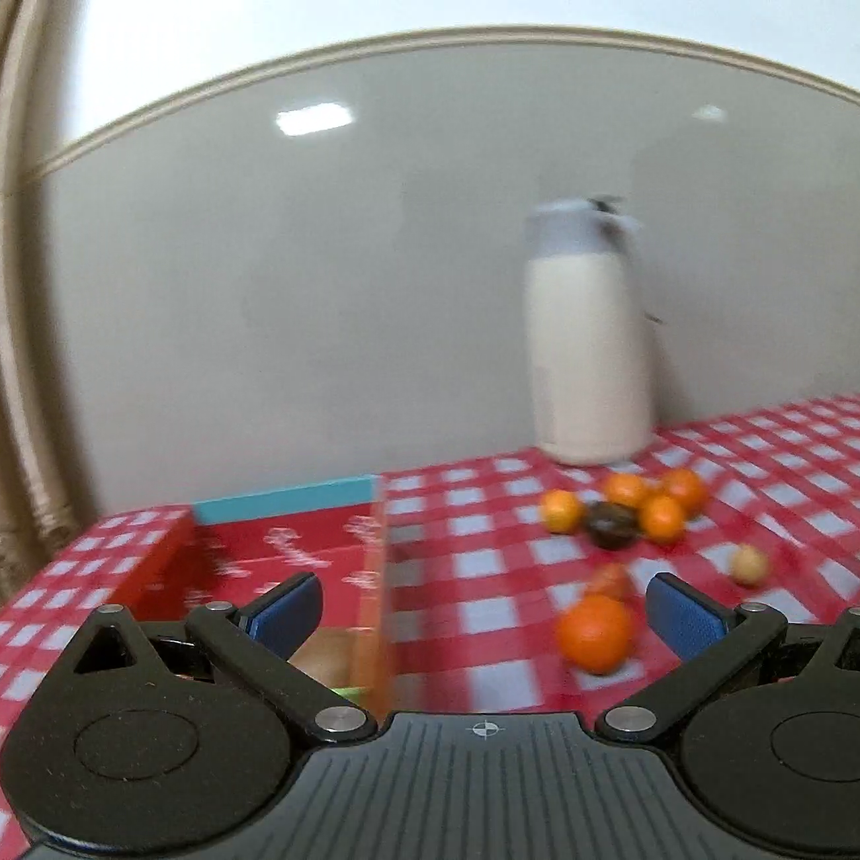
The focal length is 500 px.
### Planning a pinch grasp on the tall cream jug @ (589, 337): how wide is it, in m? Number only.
0.126

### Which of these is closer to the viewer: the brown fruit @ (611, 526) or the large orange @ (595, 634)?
large orange

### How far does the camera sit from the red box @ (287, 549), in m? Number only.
0.374

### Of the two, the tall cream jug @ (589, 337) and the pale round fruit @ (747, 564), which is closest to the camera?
pale round fruit

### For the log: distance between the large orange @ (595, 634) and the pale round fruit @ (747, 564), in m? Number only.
0.111

